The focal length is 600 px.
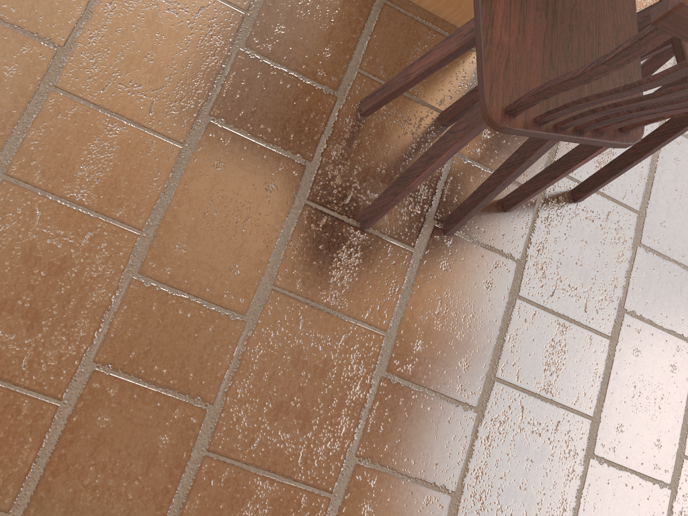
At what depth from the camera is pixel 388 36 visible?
6.97 feet

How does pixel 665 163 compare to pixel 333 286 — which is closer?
pixel 333 286

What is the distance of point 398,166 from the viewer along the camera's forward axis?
2.04 m

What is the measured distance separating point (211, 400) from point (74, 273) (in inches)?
20.9

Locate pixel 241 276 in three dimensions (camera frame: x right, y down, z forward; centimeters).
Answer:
(-31, 6, 182)

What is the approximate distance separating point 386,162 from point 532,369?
0.88 m

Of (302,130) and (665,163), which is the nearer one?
(302,130)

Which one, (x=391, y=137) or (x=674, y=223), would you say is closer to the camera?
(x=391, y=137)

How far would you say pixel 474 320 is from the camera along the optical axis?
2027 millimetres

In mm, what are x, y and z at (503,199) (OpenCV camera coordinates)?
(572, -208, 2136)

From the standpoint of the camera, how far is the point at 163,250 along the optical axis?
177 cm

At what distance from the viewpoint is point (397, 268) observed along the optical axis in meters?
1.98

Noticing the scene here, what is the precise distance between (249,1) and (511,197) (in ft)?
3.66

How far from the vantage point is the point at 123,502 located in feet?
5.33

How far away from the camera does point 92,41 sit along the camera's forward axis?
1.81m

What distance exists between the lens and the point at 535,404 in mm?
2041

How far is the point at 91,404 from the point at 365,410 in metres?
0.80

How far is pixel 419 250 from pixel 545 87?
3.38ft

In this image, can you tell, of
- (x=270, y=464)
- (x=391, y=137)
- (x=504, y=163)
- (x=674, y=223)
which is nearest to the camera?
(x=504, y=163)

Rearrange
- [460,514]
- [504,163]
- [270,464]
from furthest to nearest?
[460,514]
[270,464]
[504,163]

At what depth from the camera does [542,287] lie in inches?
83.9

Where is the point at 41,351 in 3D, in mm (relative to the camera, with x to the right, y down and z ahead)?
(-826, 255, 1630)

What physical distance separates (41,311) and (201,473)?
635 mm
